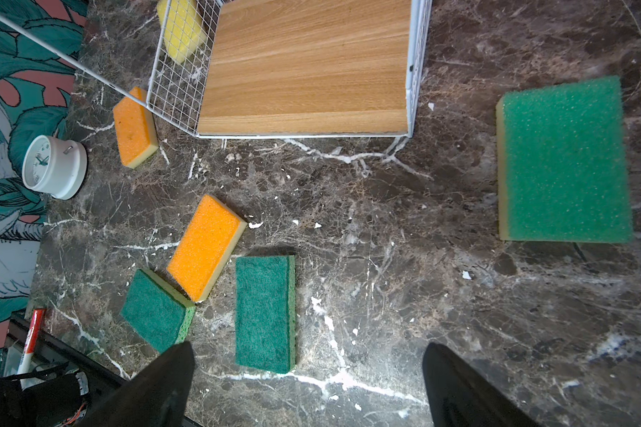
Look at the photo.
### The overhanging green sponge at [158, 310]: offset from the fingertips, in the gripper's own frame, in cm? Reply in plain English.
In the end effector's own frame, reaching the overhanging green sponge at [158, 310] takes a move of 20.7 centimetres to the left, 16.7 centimetres down and 18.2 centimetres forward.

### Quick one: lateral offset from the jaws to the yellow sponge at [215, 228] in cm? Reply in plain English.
The side-to-side move that centers the gripper on the yellow sponge at [215, 228] is 12.0 centimetres to the left.

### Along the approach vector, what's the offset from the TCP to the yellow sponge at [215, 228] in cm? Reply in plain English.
Moving straight along its axis, the tool tip reaches the level of the yellow sponge at [215, 228] after 21.0 centimetres.

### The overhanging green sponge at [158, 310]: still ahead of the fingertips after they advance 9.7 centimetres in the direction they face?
yes

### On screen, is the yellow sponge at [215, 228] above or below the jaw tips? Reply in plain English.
In the image, the yellow sponge at [215, 228] is above the jaw tips.

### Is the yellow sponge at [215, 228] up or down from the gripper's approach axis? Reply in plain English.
In the gripper's own frame, the vertical direction toward the yellow sponge at [215, 228] is down.

